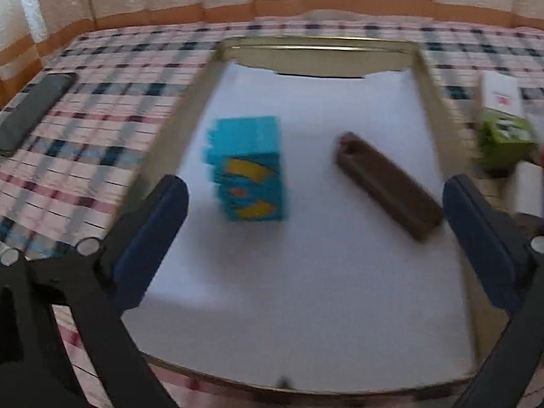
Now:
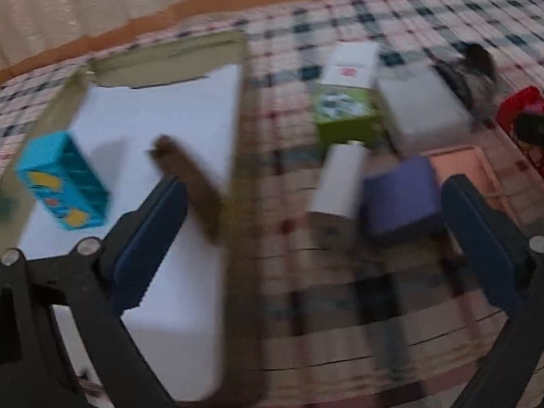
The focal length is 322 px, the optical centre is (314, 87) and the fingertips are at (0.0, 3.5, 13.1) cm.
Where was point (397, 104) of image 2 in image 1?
[543, 136]
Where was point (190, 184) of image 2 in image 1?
[386, 185]
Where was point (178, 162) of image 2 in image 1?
[372, 162]
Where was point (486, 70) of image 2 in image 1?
out of view
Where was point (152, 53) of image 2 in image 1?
[311, 44]
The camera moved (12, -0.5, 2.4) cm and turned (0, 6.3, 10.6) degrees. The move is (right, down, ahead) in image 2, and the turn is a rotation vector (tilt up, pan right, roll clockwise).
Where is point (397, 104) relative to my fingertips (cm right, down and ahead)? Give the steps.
Same point in image 1: (543, 136)
Lens distortion: too large to triangulate
Estimated depth ≈ 22.4 cm
Right of the camera = (x − centre x) × depth ÷ focal length = (397 − 314) × 22.4 ÷ 322 = 5.8 cm
Down from the camera = (y − centre y) × depth ÷ focal length = (104 − 87) × 22.4 ÷ 322 = 1.2 cm
Offset = (right, down, depth) − fingertips = (5.8, 1.2, 22.4) − (0.0, 3.5, 13.1) = (5.8, -2.3, 9.3) cm
Would the fingertips close on that exact spot? no
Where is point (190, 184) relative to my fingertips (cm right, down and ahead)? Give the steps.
Same point in image 1: (386, 185)
Lens distortion: too large to triangulate
Estimated depth ≈ 18.5 cm
Right of the camera ≈ -7.8 cm
Down from the camera ≈ 6.0 cm
Offset = (right, down, depth) − fingertips = (-7.8, 6.0, 18.5) − (0.0, 3.5, 13.1) = (-7.8, 2.5, 5.4) cm
Would the fingertips close on that exact spot? no
